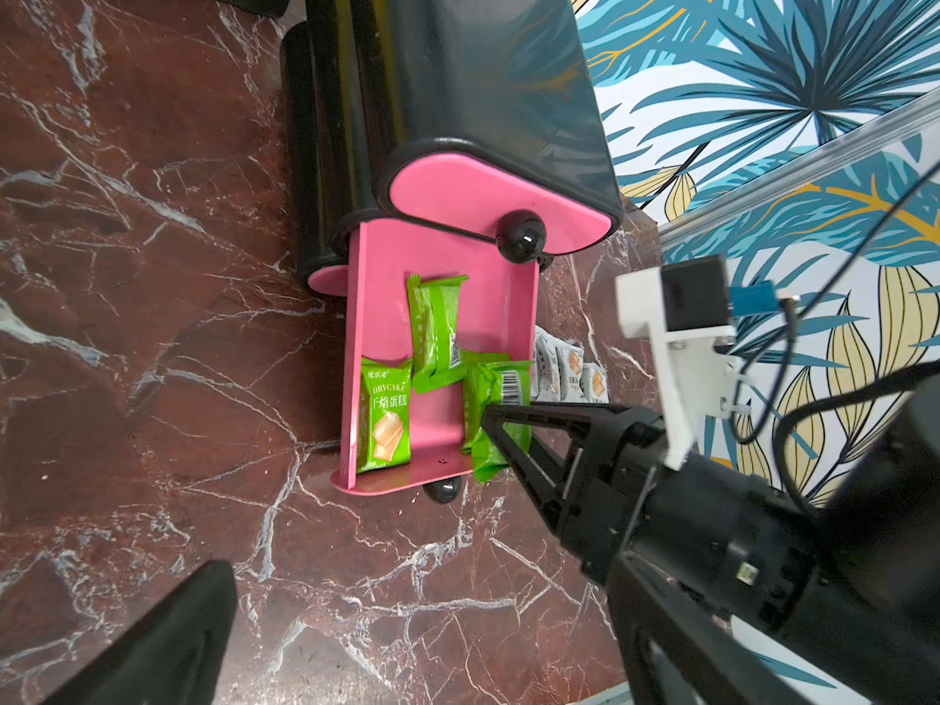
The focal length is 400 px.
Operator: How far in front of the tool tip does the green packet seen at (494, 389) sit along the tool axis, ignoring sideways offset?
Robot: 19.6 cm forward.
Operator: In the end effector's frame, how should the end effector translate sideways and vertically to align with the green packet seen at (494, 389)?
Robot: Move 5.7 cm right and 7.3 cm down.
